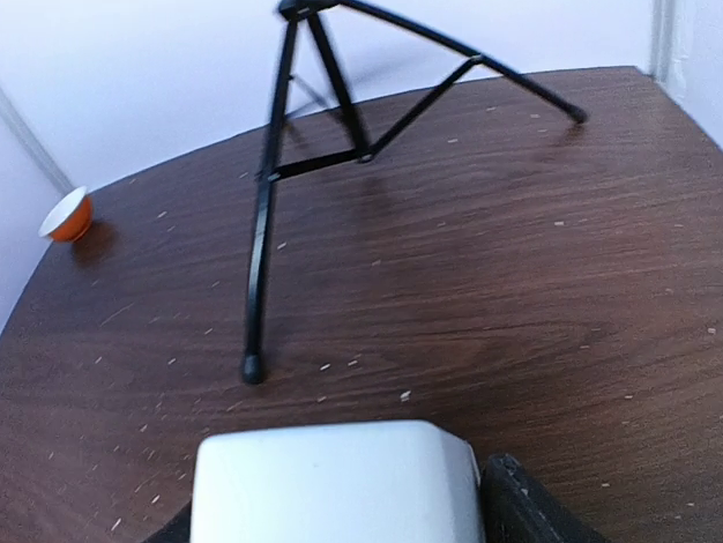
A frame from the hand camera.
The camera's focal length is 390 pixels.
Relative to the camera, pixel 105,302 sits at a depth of 43.0 cm.
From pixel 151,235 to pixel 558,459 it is 53.1 cm.
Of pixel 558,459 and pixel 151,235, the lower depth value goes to pixel 558,459.
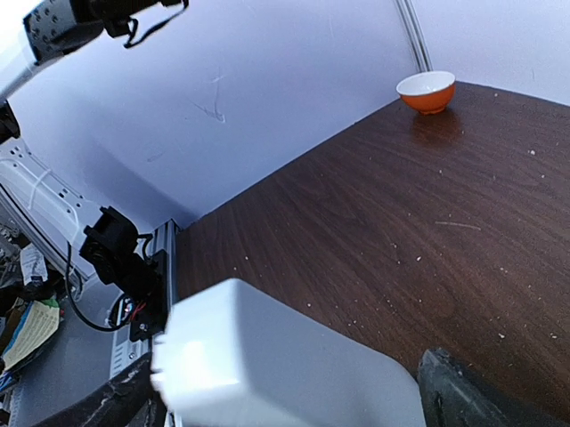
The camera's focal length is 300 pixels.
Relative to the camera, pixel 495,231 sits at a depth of 26.8 cm.
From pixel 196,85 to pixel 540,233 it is 59.8 cm.
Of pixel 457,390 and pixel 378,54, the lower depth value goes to pixel 457,390.
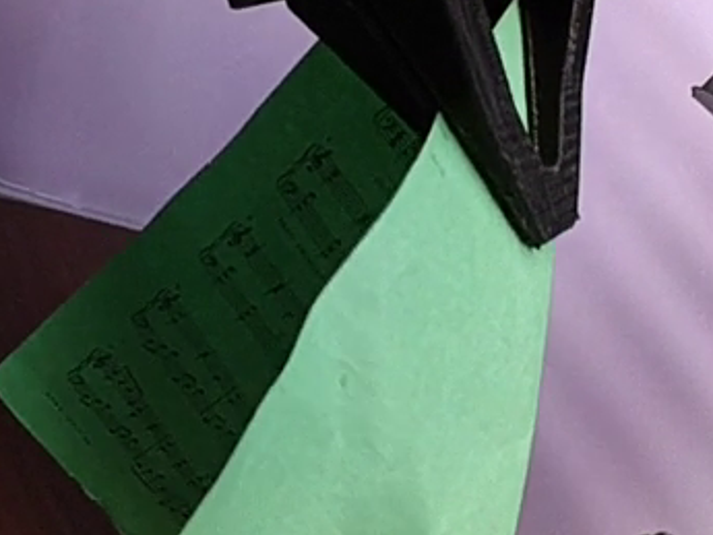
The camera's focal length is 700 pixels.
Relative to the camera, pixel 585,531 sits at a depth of 73.1 cm.
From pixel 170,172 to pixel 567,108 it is 71.8 cm.
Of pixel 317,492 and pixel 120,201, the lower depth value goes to pixel 317,492.
